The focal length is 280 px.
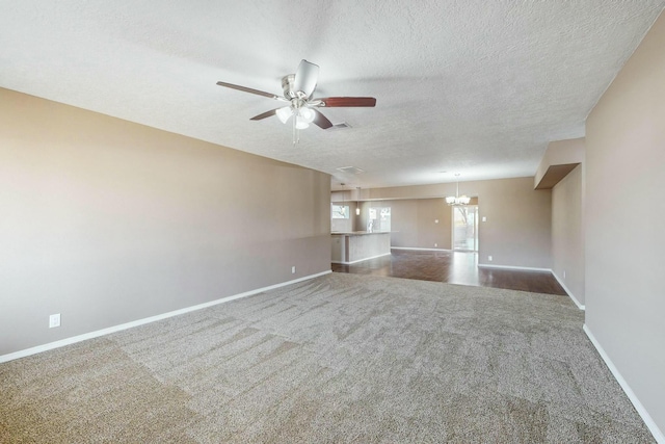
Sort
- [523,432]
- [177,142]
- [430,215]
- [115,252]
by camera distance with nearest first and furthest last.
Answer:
[523,432], [115,252], [177,142], [430,215]

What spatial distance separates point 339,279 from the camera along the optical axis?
610cm

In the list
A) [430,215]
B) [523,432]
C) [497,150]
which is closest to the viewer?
[523,432]

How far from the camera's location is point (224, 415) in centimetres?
183

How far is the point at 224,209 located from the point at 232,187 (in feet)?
1.28

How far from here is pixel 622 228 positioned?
2160 mm

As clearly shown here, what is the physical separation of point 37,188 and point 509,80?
4.56 meters

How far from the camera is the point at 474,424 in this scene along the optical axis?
5.67 ft

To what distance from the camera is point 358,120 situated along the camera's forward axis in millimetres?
3357

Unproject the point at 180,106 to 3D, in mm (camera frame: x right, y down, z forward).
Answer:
(-1635, -1239, 2969)

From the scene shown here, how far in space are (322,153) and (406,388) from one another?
3.84m

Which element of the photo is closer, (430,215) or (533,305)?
(533,305)

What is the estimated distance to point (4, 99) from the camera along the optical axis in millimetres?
2561

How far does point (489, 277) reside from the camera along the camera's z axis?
626cm

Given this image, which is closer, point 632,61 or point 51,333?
point 632,61

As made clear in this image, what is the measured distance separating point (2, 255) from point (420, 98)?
166 inches

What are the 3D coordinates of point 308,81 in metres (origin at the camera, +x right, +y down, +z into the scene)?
(-0.18, -1.02, 2.00)

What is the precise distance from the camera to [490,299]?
445 centimetres

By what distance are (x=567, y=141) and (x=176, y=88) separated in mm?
5130

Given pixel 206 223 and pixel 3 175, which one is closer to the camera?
pixel 3 175

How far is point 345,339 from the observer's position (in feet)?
9.79

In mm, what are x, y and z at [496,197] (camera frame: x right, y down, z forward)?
(4440, -677, 7500)

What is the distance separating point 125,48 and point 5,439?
2.61 metres
